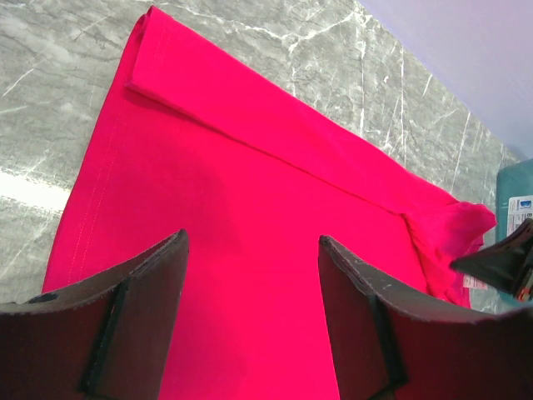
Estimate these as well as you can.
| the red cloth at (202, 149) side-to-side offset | Left 0.057 m |
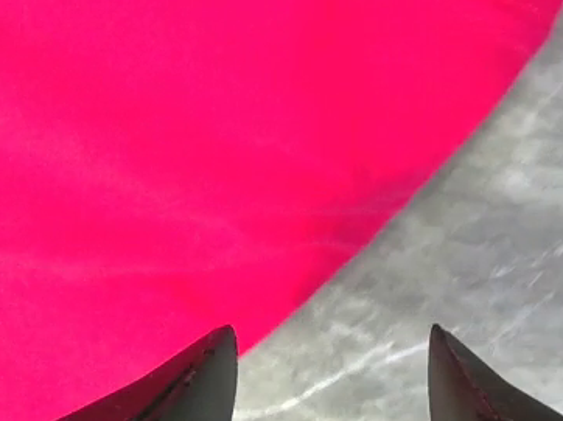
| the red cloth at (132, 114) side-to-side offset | Left 0.050 m |
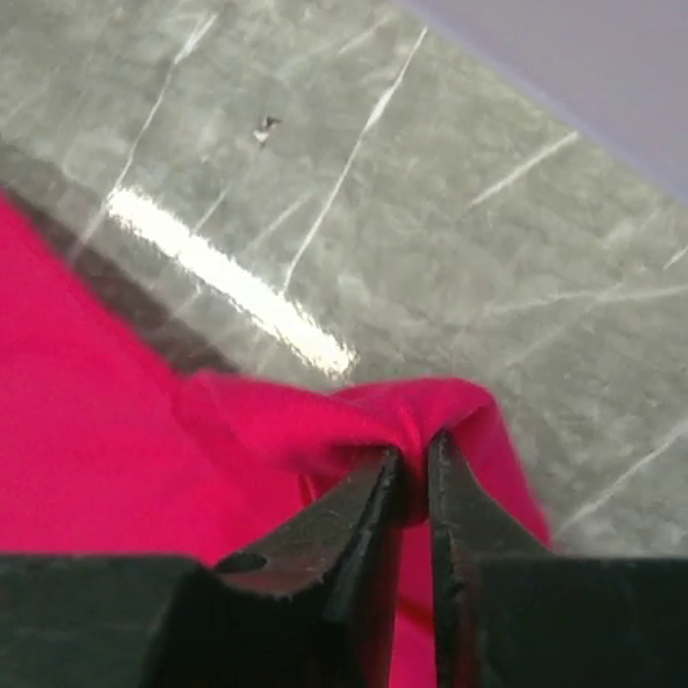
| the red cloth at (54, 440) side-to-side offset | Left 0.175 m |
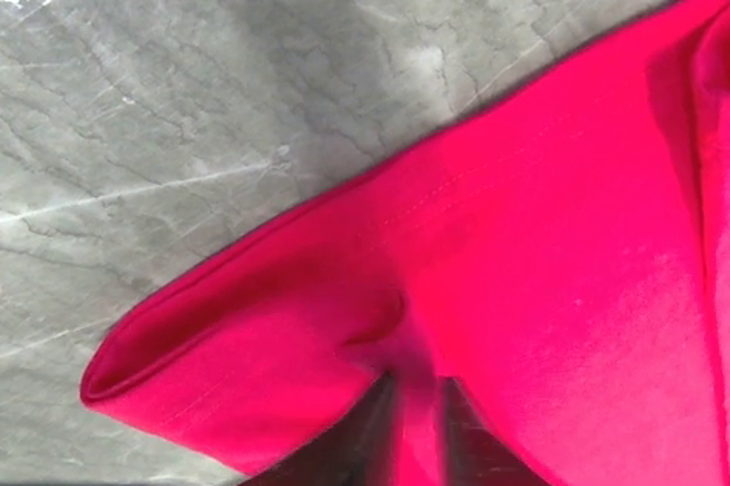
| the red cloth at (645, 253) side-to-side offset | Right 0.074 m |
